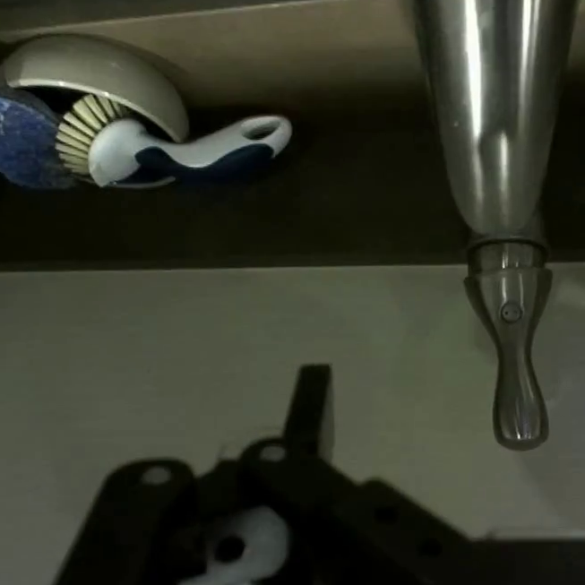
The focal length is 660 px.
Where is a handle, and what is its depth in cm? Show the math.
Pixel: (232, 153)
Endpoints: (156, 171), (290, 136)
Apparent size = √((290 − 156)² + (171 − 136)²) = 138 px
Real size ≈ 10.2 cm
Depth = focal length × real size / apparent size = 660 × 10.2 / 138 = 48.8 cm
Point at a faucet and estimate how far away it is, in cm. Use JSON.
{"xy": [491, 41], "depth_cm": 17.3}
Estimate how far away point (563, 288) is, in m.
0.47
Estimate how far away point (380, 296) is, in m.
0.50
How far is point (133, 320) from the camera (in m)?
0.53
